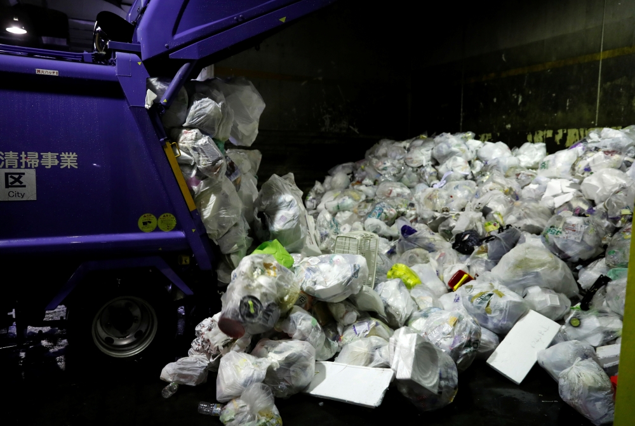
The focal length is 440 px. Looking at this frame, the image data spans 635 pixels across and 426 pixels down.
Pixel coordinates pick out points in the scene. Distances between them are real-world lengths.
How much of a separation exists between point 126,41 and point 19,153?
3.39 feet

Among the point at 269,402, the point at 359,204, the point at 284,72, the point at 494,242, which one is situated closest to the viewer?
the point at 269,402

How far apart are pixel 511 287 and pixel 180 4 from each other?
9.89 ft

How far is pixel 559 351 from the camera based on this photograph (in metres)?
2.67

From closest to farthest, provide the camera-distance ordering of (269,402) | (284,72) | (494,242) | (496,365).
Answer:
(269,402)
(496,365)
(494,242)
(284,72)

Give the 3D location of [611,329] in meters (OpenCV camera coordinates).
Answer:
(1.90, 0.75, 2.85)

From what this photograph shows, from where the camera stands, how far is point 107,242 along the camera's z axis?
8.69 feet

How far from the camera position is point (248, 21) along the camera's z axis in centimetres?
286

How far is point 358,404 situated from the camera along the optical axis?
2354 millimetres

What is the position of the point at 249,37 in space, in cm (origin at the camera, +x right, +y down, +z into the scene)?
(-44, -113, 286)

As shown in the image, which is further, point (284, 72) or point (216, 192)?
point (284, 72)

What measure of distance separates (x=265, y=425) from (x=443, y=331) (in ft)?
4.03

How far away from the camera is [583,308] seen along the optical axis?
3.19 m

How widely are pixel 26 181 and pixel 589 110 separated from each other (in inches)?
229

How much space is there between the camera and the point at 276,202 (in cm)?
338

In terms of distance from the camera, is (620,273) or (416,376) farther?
(620,273)

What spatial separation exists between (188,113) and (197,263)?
97cm

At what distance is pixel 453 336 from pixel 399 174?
3.95m

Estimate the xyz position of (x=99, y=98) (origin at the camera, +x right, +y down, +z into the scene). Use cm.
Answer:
(-127, -67, 257)

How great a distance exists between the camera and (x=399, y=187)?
5.92m

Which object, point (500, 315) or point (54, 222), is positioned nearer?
point (54, 222)

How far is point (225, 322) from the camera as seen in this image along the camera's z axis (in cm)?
251

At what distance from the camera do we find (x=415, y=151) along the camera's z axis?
6465 millimetres
